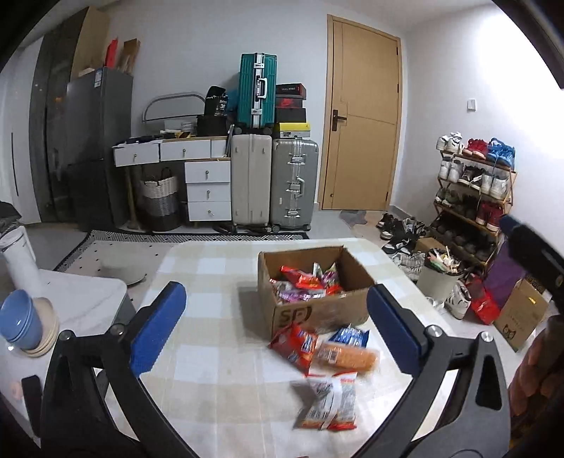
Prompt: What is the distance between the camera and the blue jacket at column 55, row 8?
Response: No blue jacket in view, so I can't say.

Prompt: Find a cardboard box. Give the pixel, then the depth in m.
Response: column 310, row 299, 0.39m

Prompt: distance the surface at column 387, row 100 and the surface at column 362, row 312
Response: They're about 3.00m apart.

